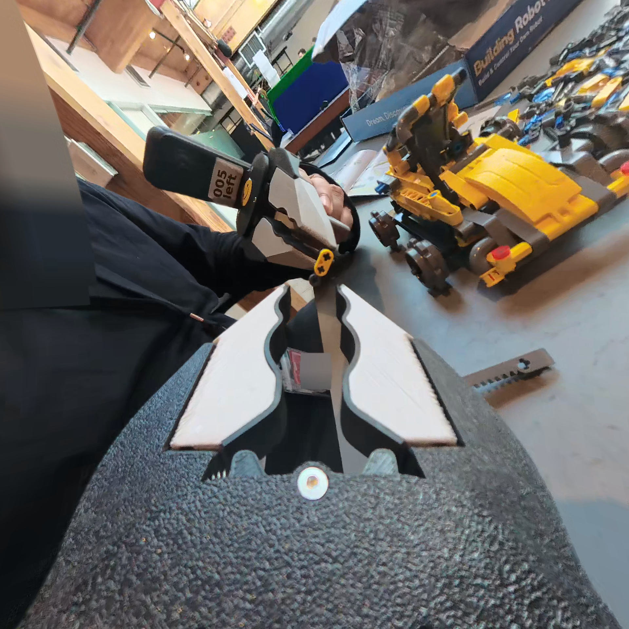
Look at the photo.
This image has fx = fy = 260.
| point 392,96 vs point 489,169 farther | point 392,96 |
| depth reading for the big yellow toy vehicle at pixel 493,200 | 15.2 cm |
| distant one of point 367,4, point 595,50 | point 367,4 |
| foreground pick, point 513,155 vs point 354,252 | point 513,155 |
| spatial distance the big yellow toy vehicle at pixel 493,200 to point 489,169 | 1.8 cm |
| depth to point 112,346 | 24.2 cm |
